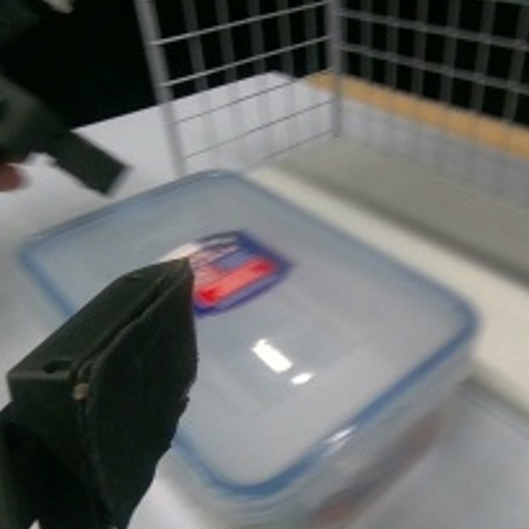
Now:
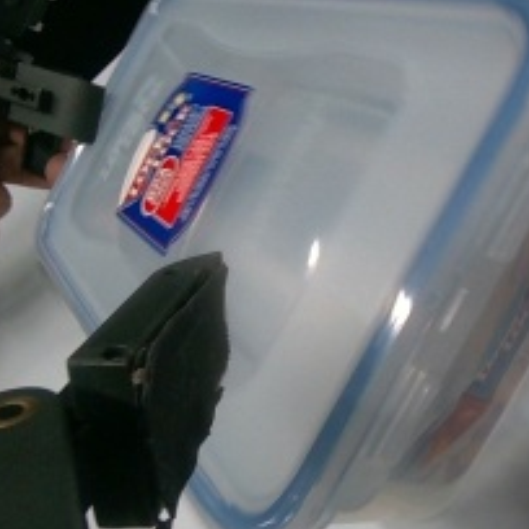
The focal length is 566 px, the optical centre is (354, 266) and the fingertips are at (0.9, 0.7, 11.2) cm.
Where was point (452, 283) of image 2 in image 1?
[373, 431]
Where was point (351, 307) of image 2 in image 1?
[320, 415]
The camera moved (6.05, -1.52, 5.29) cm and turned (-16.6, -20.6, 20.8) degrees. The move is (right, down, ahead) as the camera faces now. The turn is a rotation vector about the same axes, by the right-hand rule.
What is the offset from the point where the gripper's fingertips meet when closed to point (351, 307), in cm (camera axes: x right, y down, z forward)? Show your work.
Same point in image 1: (320, 415)
Lens distortion: small
With the camera's turn undone = (320, 415) rotated by (16.6, 20.6, -20.8) degrees = (551, 217)
Shift in x = 551 - 351 = 200 px
Pixels from centre = 551 - 354 = 197 px
Depth = (focal length × move right - pixels from centre × move ahead) / shift = (566 × 6.05 - 197 × 5.29) / 200 = (3424.3 - 1042.13) / 200 = 2382.17 / 200 = 11.9 cm
Right of the camera = (x - centre x) × depth / focal length = (351 - 354) × 11.9 / 566 = -0.1 cm
Down from the camera = (y - centre y) × depth / focal length = (307 - 266) × 11.9 / 566 = 0.9 cm
Offset = (right, down, depth) - fingertips = (-0.1, 0.9, 11.9) - (0.9, 0.7, 11.2) = (-1.0, 0.2, 0.7) cm
Is that point where the fingertips would close? maybe
